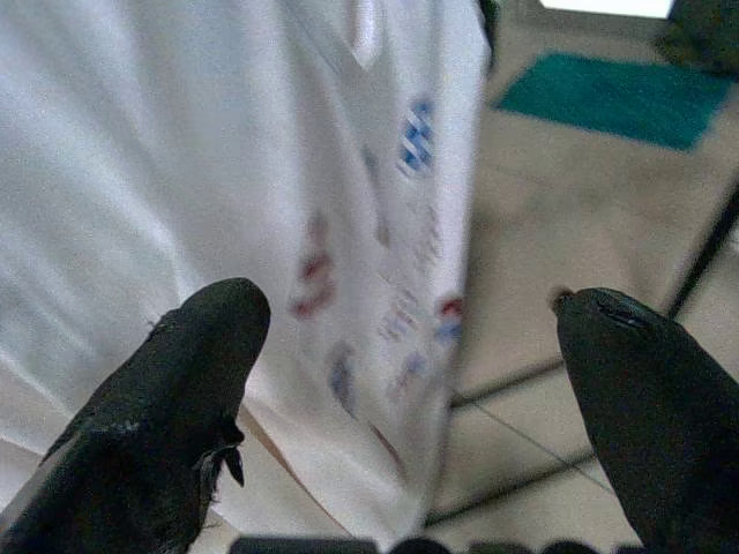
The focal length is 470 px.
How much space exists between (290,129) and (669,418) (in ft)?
0.53

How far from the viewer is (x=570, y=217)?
95.8 centimetres

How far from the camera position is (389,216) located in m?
0.33

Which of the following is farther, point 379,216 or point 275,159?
point 379,216

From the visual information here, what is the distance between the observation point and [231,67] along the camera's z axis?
154 millimetres

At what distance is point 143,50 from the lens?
0.12 metres

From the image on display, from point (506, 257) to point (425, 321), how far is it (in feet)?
1.74

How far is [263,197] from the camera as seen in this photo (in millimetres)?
184

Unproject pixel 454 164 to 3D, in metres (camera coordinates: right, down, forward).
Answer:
(0.069, -0.094, 0.394)

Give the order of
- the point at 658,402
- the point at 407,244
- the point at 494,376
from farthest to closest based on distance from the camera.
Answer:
the point at 494,376 > the point at 407,244 > the point at 658,402

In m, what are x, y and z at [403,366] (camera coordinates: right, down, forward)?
(0.028, 0.077, 0.410)

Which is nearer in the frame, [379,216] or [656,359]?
[656,359]

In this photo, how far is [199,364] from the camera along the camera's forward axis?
71 millimetres

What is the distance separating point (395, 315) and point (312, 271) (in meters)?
0.15

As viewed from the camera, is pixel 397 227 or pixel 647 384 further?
pixel 397 227

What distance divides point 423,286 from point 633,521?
0.35 m

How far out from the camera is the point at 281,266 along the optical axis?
0.21 metres

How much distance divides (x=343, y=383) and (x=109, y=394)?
245 mm

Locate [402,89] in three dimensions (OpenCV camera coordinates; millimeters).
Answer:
(20, -119, 298)

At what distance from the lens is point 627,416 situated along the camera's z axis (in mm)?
77

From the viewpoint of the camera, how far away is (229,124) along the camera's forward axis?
15.9cm

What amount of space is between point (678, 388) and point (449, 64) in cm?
32.3

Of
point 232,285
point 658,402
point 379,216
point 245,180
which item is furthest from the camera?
point 379,216
